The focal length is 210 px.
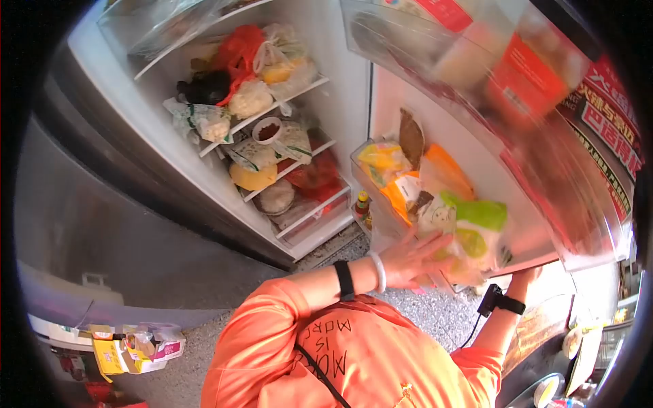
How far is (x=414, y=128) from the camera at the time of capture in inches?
15.51

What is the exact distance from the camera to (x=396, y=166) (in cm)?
44.5

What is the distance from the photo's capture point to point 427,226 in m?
0.375

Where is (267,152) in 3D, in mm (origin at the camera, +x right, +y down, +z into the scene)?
(-239, -238, 720)

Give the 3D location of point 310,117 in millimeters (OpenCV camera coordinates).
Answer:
(-91, -428, 825)

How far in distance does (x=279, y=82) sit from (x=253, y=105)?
10.2 centimetres

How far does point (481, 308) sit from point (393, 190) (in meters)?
0.326

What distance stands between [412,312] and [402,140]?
107.1 cm

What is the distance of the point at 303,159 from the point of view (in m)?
0.762

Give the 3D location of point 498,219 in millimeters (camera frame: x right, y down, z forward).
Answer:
(248, 4, 238)

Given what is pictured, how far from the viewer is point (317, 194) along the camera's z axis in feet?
3.368

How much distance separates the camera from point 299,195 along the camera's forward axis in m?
0.989

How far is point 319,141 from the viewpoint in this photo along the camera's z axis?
817mm

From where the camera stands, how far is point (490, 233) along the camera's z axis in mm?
250

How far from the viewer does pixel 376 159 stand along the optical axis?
0.452 m
